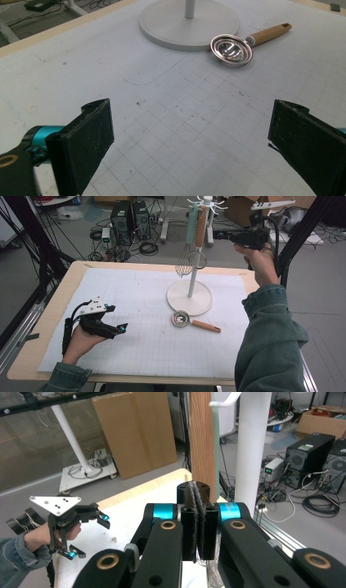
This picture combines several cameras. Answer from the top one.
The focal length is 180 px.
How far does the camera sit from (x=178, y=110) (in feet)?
0.766

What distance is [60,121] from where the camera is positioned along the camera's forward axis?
0.721ft

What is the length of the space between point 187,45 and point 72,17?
173.7cm

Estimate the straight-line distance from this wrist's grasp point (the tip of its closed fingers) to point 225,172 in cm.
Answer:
11.0

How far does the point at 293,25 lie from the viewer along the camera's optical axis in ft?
1.248

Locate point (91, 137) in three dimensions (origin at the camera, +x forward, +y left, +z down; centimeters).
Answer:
(7.2, 3.3, 1.6)

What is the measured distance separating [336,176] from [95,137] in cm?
9.1

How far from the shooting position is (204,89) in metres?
0.258

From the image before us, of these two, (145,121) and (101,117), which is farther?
(145,121)

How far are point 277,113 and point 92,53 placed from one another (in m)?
0.304

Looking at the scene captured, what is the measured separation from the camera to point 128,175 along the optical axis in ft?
0.595

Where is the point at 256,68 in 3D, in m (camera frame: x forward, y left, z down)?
(0.288, -0.135, -0.047)

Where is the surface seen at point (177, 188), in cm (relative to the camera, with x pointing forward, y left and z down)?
(17.4, -0.4, 8.9)

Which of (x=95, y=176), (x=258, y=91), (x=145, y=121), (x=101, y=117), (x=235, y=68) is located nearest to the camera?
(x=101, y=117)

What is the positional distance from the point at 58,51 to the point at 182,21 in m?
0.237

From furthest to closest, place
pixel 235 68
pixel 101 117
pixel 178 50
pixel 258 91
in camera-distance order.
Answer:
pixel 178 50
pixel 235 68
pixel 258 91
pixel 101 117

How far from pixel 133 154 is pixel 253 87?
193 millimetres

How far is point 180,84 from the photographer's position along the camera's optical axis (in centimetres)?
26.3

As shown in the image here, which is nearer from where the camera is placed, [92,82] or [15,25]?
[92,82]

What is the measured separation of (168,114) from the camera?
0.229 meters

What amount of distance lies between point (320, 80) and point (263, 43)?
0.114 m

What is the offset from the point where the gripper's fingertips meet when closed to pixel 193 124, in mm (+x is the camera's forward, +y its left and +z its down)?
(107, -16, 26)

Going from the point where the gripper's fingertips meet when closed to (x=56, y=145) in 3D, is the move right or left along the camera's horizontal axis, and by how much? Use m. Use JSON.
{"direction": "left", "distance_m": 0.047}

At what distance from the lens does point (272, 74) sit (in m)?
0.280

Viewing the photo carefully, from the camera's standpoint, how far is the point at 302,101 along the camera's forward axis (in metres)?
0.246

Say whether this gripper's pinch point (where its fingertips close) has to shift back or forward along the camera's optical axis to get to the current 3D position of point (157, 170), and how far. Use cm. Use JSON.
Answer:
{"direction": "forward", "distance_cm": 7.2}

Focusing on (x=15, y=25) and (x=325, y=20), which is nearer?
(x=325, y=20)
